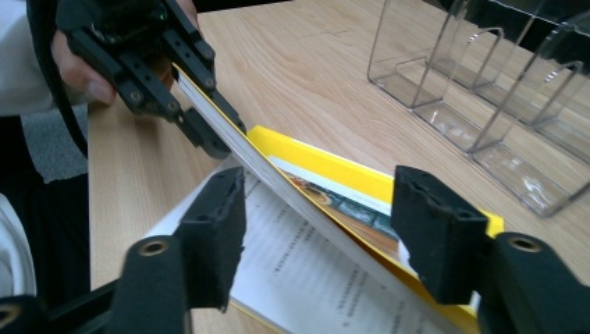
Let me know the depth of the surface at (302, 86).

0.370 m

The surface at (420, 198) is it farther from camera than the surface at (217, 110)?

no

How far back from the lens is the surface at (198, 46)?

0.215 m

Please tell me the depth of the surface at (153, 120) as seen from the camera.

0.320 m

